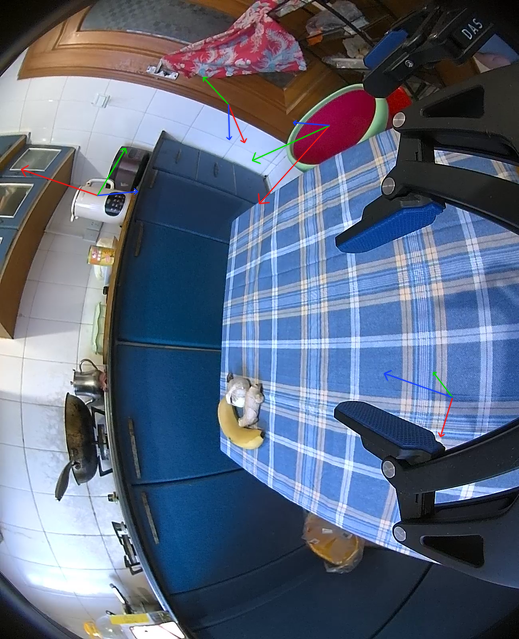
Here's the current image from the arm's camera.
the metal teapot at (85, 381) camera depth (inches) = 30
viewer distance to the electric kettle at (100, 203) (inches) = 31
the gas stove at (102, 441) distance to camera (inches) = 24
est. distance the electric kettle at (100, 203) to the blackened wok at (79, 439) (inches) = 37
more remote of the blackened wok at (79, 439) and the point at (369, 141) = blackened wok at (79, 439)
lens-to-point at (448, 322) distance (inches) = 8
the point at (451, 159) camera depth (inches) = 7
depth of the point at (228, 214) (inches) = 42
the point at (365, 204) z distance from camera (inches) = 11
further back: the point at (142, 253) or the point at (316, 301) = point at (142, 253)
